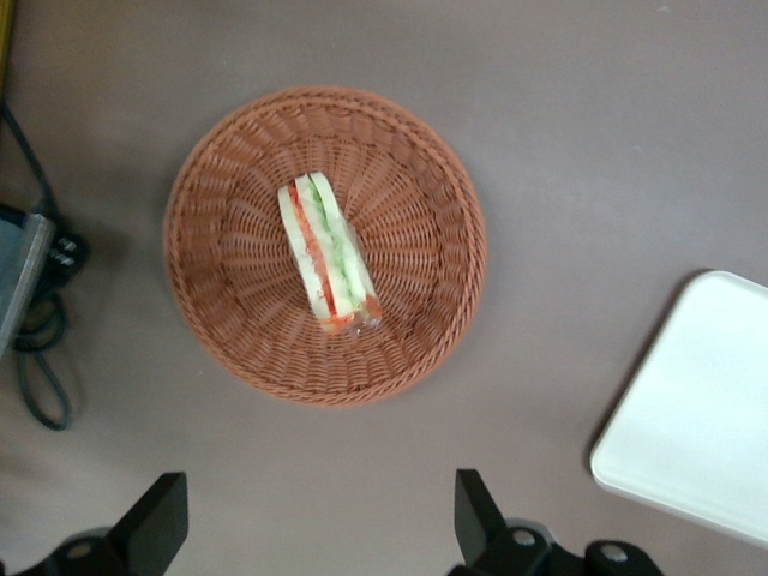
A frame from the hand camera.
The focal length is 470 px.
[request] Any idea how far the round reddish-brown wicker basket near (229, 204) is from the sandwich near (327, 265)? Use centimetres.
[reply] 14.7 cm
